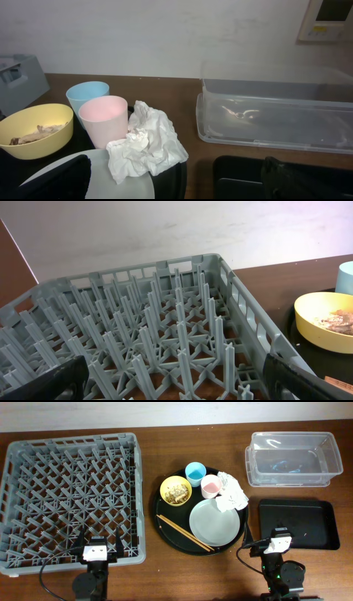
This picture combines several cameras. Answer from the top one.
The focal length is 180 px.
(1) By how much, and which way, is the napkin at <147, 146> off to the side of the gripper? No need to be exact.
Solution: 0.04 m left.
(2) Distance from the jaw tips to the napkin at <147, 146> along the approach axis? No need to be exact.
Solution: 0.15 m.
